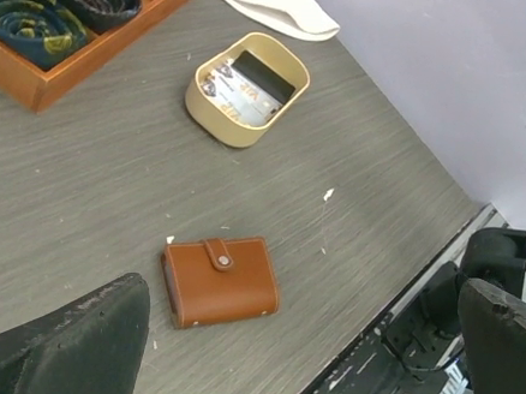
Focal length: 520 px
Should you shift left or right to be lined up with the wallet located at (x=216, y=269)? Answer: left
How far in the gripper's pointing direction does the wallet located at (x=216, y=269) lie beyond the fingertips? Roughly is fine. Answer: about 0.19 meters
